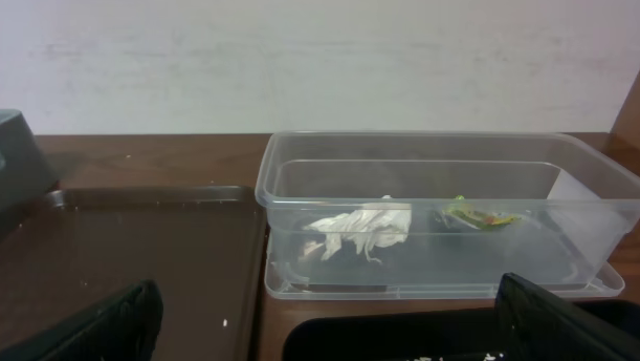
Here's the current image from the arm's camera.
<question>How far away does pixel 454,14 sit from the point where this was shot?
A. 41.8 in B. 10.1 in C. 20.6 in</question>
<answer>C. 20.6 in</answer>
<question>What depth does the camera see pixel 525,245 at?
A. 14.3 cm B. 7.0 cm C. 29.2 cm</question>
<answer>C. 29.2 cm</answer>
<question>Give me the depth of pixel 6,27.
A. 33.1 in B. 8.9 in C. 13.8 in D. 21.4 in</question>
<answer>D. 21.4 in</answer>
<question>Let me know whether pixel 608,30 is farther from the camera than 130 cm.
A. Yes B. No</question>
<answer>B. No</answer>
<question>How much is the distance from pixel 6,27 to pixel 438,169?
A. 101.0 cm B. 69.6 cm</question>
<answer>B. 69.6 cm</answer>
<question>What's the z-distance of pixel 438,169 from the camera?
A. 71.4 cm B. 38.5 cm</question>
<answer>B. 38.5 cm</answer>
